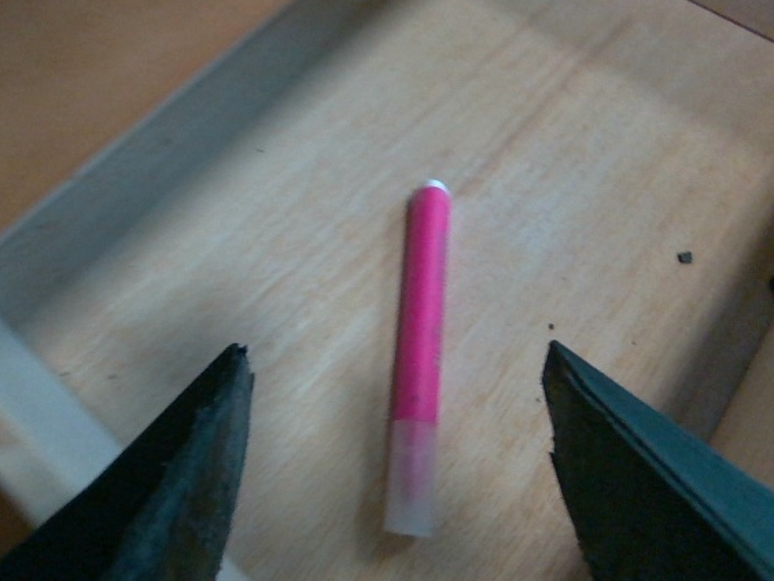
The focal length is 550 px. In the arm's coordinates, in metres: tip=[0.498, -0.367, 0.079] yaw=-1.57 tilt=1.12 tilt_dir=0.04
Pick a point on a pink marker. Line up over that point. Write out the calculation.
Pink marker: pixel (419, 348)
Where the gripper would land: (379, 479)
Error right in the image ≈ 0.015 m
Error up in the image ≈ 0.041 m
Image right, in the arm's axes = (cos(yaw), sin(yaw)) = (cos(-1.57), sin(-1.57)) = (0.001, -1.000)
Image up, in the arm's axes = (-sin(yaw), cos(yaw)) = (1.000, 0.001)
Move = error right × image right + error up × image up = 0.015 × (0.001, -1.000) + 0.041 × (1.000, 0.001) = (0.041, -0.015) m
New position = tip + move = (0.498, -0.367) + (0.041, -0.015) = (0.539, -0.382) m
Distance to move = √(0.041² + (-0.015)²) = 0.044 m
Lined up before moving (within 0.02 m)? 0.044 ≥ 0.02, so no
